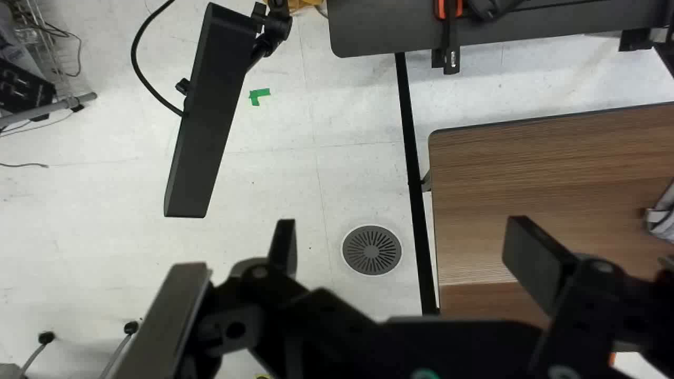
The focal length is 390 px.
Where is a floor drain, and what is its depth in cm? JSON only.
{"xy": [371, 249], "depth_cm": 163.2}
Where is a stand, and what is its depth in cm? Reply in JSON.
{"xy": [210, 111], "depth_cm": 28.9}
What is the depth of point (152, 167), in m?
1.547
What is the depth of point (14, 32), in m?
1.239
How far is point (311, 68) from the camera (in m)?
1.330
